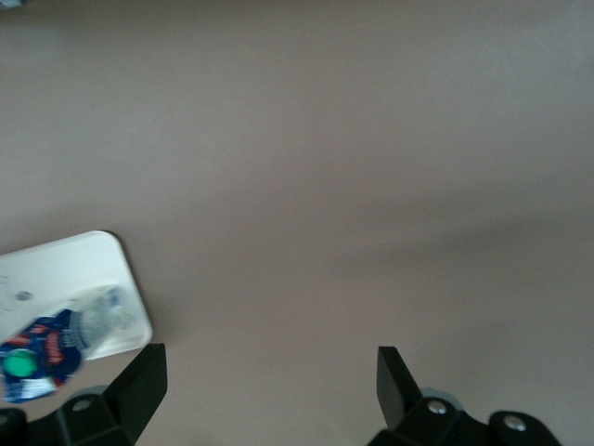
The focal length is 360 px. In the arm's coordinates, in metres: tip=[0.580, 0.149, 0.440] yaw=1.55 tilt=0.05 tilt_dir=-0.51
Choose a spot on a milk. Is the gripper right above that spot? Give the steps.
Milk: at (42, 351)
Going straight down, the gripper lands at: (297, 216)
Offset right in the picture ≈ -0.320 m
Offset up in the picture ≈ -0.142 m
Picture right, in the arm's axes = (cos(yaw), sin(yaw)) = (cos(1.55), sin(1.55)) = (0.021, 1.000)
Picture up, in the arm's axes = (-sin(yaw), cos(yaw)) = (-1.000, 0.021)
Move = offset right · picture right + offset up · picture up = -0.320 · (0.021, 1.000) + (-0.142) · (-1.000, 0.021) = (0.135, -0.323) m
Target = tip + move = (0.580, 0.149) + (0.135, -0.323) = (0.715, -0.174) m
Length of the move = √(0.135² + (-0.323)²) = 0.350 m
Lined up (within 0.02 m)? 0.350 ≥ 0.02, so no
